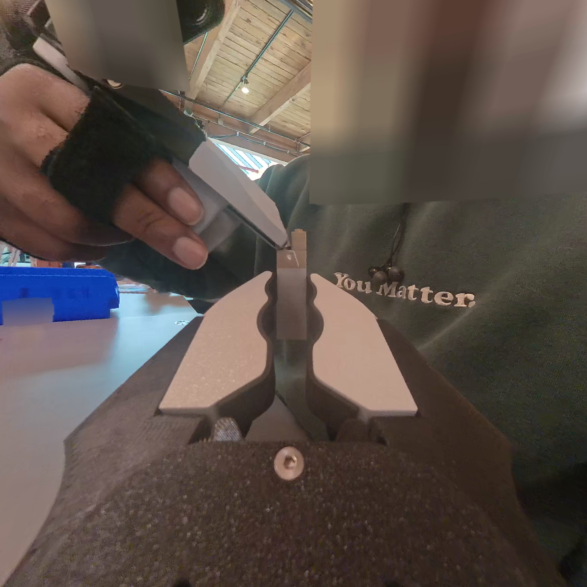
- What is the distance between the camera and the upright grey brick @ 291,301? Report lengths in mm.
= 138
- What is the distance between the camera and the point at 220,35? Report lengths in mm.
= 2757
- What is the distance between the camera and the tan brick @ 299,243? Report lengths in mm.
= 132
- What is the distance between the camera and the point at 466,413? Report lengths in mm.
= 63
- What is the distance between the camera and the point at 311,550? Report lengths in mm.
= 39
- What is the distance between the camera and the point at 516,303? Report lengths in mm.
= 166
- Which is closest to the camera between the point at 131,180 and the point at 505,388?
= point at 131,180
